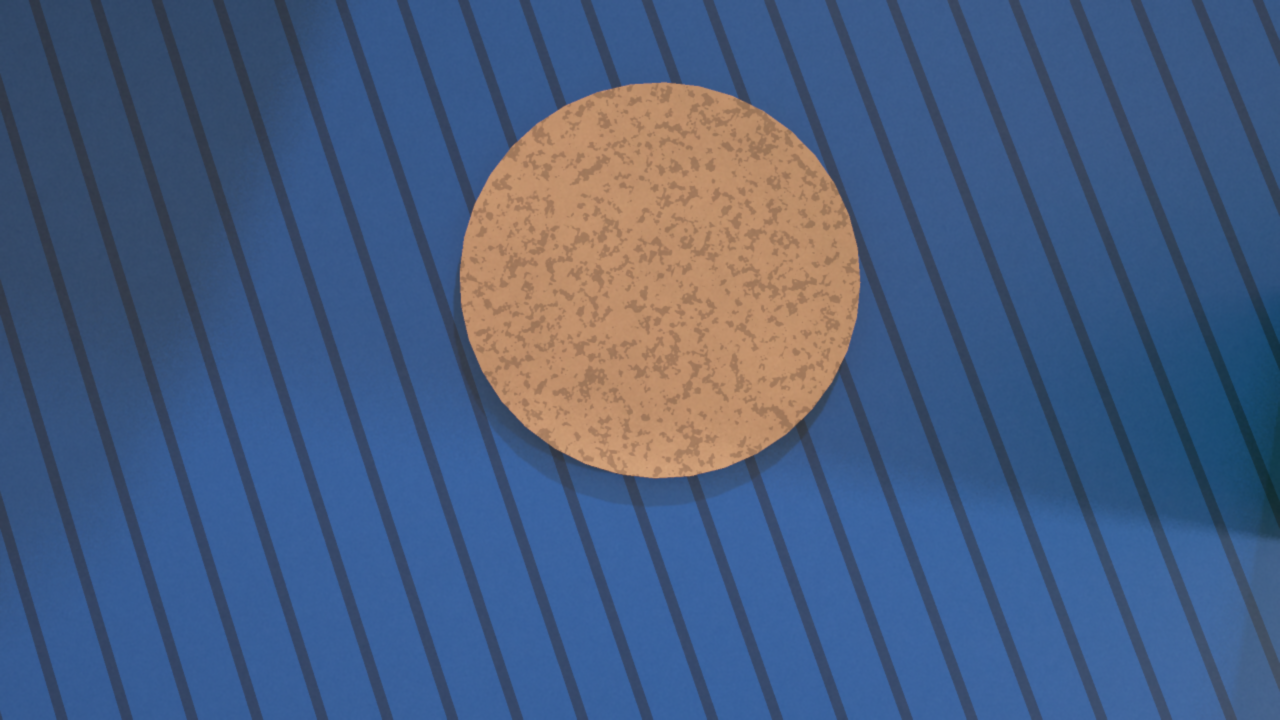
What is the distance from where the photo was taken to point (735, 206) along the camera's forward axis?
296mm

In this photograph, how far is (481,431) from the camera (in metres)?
0.29

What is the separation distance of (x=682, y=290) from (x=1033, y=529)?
92mm

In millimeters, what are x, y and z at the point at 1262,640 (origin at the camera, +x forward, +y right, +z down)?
(290, 134, 60)

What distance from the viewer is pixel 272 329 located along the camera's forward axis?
0.30 m

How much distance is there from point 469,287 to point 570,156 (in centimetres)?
3.7

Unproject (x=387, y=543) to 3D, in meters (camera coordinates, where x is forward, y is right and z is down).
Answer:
(0.292, -0.055, 0.040)

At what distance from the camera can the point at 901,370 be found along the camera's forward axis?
0.971ft

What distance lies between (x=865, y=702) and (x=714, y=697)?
0.03 m

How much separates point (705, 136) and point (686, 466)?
73 millimetres

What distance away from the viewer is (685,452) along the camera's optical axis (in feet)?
0.95

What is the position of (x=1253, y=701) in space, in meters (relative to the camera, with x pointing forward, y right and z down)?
(0.288, 0.131, 0.073)

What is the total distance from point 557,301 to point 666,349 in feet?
0.09

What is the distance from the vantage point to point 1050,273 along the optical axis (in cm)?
29.9

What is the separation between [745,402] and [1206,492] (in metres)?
0.10

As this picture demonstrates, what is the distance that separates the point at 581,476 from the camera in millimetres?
293

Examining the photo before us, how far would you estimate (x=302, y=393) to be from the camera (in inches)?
11.62

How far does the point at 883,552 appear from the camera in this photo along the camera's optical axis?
292 millimetres
